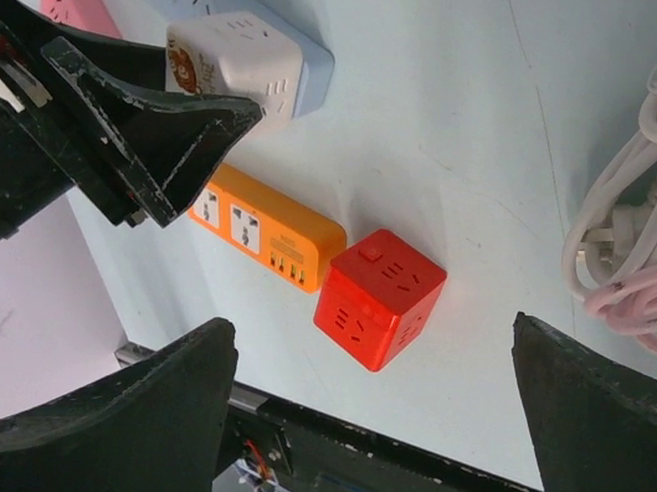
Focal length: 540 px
**What about the red cube socket @ (384, 283), within 0.13 m of the jaw tips?**
no

